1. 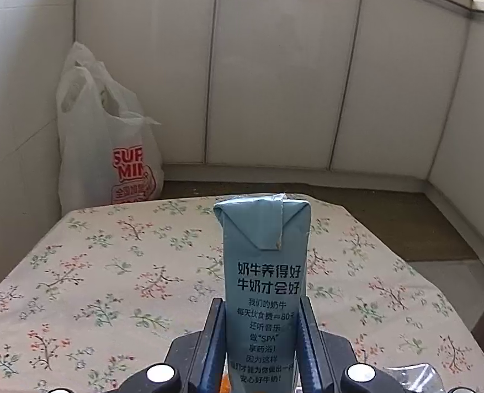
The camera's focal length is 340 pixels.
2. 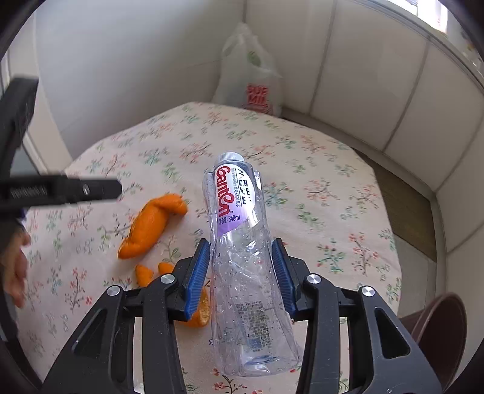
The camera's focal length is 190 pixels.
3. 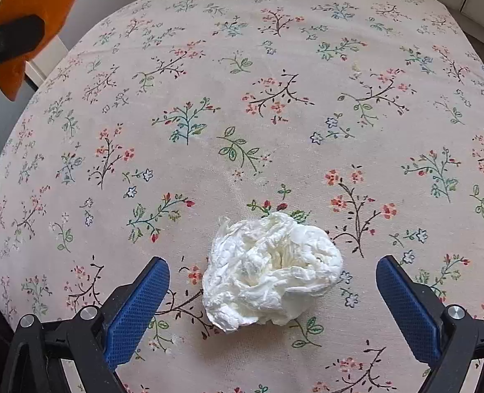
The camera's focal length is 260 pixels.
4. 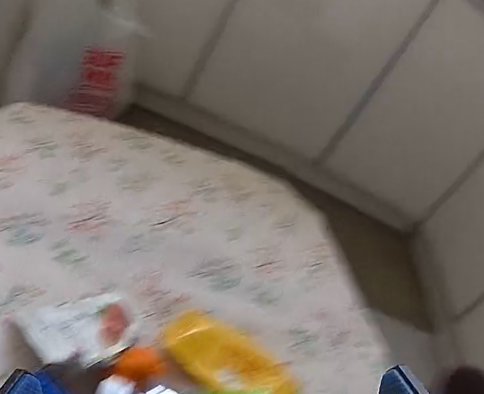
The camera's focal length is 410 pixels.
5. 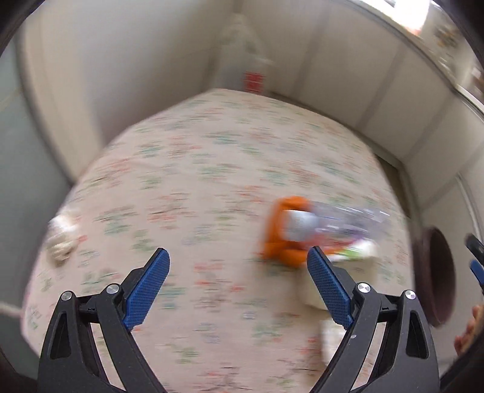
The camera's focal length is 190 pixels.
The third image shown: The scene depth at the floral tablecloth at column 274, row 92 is 19.2 centimetres.
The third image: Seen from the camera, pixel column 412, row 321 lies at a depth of 6.6 centimetres.
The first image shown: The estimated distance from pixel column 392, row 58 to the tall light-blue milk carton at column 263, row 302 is 103.2 centimetres.
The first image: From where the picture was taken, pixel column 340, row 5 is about 82.7 centimetres away.
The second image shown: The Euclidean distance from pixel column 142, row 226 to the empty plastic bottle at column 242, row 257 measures 13.1 centimetres.
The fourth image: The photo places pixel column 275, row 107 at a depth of 105.7 centimetres.
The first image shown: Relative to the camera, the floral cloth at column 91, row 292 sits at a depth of 35.5 centimetres.
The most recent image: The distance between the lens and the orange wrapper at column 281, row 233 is 18.1 centimetres.
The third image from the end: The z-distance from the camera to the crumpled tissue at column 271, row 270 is 12.7 centimetres.
